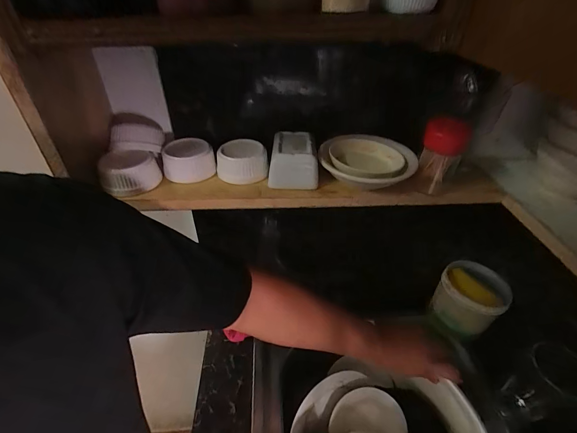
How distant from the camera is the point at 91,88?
0.351 metres

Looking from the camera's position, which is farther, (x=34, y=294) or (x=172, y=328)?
(x=172, y=328)

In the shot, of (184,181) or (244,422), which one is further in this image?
(244,422)

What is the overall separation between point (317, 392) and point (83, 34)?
1.922ft

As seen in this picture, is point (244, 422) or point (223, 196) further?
point (244, 422)

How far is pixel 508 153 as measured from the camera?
44.6cm

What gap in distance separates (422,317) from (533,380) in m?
0.188

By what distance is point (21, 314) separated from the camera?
0.233 metres

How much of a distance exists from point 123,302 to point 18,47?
0.227 m

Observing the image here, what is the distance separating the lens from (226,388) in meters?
0.525

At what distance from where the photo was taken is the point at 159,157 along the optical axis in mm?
387

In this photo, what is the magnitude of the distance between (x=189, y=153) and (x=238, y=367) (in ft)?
1.303

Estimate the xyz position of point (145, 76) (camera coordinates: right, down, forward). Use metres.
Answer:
(-0.173, -0.169, 0.363)

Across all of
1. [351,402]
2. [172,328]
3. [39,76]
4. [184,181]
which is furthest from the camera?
[351,402]

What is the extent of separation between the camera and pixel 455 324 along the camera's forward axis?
0.563 m

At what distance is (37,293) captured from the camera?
0.239m

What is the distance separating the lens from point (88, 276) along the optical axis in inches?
10.11

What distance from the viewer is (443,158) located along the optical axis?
34.7cm

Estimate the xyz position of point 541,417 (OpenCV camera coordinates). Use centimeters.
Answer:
(38.6, 30.7, 46.0)

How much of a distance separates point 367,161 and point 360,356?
298 mm

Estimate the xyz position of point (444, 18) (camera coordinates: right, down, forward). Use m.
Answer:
(0.142, -0.180, 0.273)

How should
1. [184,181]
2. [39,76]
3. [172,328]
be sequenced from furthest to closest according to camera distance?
[184,181], [172,328], [39,76]

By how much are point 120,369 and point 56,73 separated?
0.283 m
